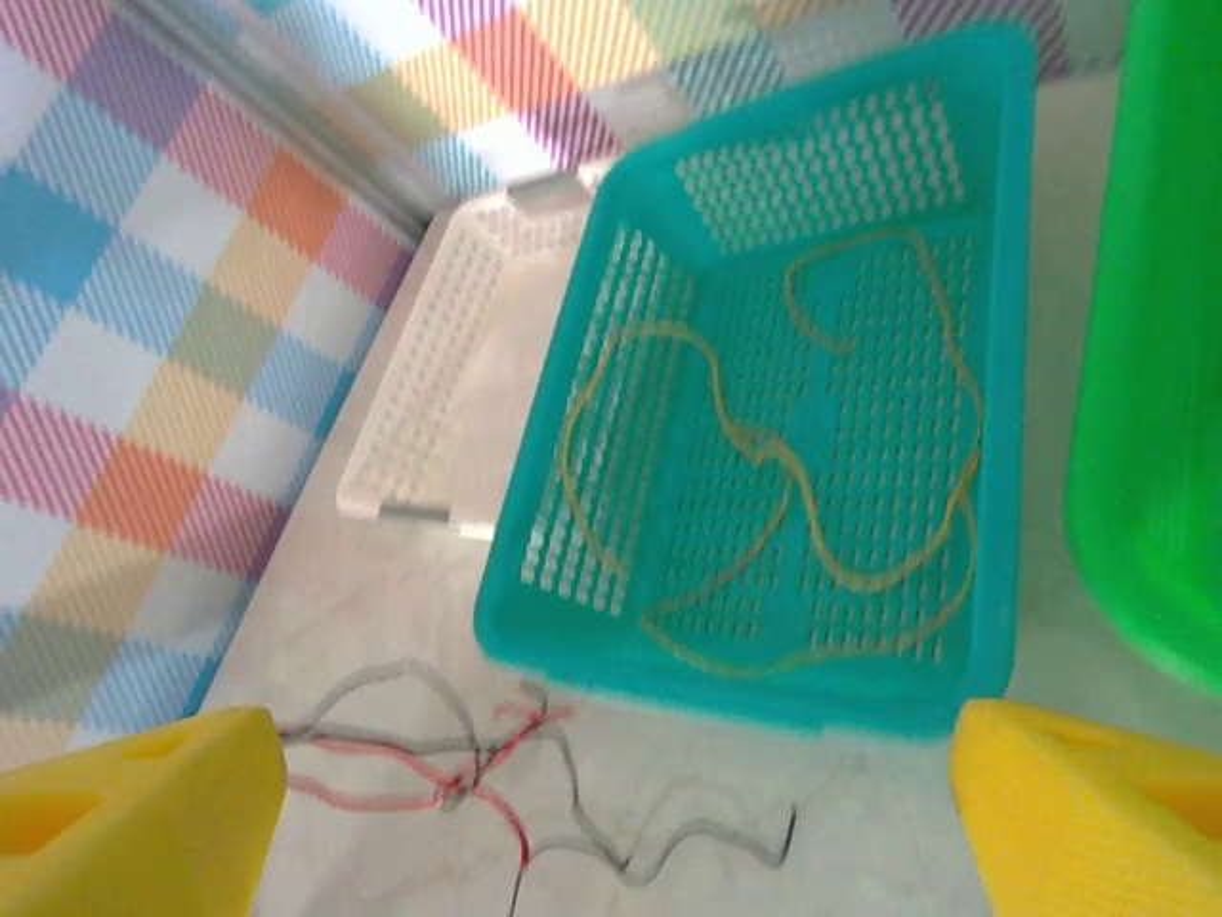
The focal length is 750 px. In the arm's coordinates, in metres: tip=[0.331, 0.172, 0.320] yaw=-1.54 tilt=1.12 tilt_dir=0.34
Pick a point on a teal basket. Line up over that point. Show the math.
Teal basket: at (726, 692)
Going straight down, the gripper lands at: (1015, 875)
Gap right in the picture ≈ -0.075 m
Gap up in the picture ≈ 0.063 m
Picture right, in the arm's axes = (cos(yaw), sin(yaw)) = (cos(-1.54), sin(-1.54)) = (0.031, -1.000)
Picture up, in the arm's axes = (-sin(yaw), cos(yaw)) = (1.000, 0.031)
Move = gap right × picture right + gap up × picture up = -0.075 × (0.031, -1.000) + 0.063 × (1.000, 0.031) = (0.061, 0.077) m
Target = tip + move = (0.331, 0.172) + (0.061, 0.077) = (0.392, 0.249) m
Distance to move = √(0.061² + 0.077²) = 0.098 m
Lined up before the move (within 0.02 m)? 0.098 ≥ 0.02, so no
